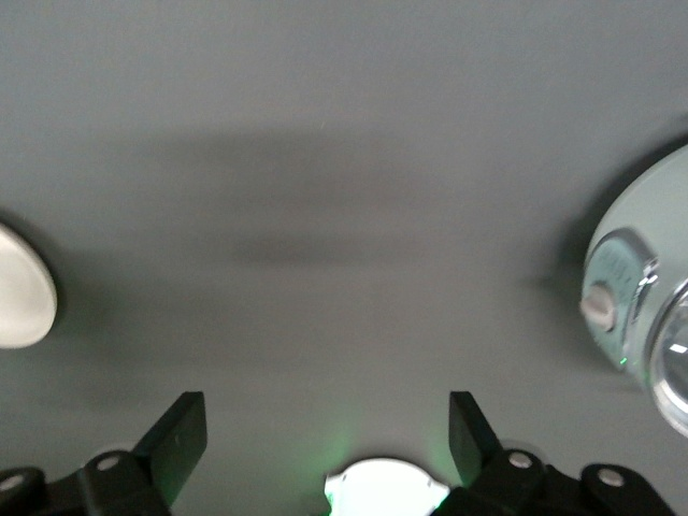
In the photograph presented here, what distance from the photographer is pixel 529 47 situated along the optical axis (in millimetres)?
326

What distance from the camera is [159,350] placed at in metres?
0.54

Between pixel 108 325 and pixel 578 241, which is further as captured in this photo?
pixel 108 325

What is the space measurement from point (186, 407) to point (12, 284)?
20.21 inches

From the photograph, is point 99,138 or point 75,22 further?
point 99,138

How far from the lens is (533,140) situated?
36.1cm

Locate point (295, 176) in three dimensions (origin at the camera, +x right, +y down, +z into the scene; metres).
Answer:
(-0.050, -0.080, 0.401)

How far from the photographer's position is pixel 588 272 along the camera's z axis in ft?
1.19

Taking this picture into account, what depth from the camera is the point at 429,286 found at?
0.45m

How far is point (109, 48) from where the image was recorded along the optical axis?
35.9 cm

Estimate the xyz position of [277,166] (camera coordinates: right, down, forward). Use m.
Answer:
(-0.066, -0.089, 0.398)

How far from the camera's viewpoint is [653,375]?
1.014 feet

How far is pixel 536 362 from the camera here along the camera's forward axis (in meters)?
0.49

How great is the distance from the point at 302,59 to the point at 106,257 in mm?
317

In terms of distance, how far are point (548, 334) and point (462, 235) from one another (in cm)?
16.3

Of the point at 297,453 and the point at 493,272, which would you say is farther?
the point at 297,453

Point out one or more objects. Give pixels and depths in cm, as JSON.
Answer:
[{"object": "pot", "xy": [645, 291], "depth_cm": 29.6}]

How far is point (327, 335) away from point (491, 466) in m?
0.40
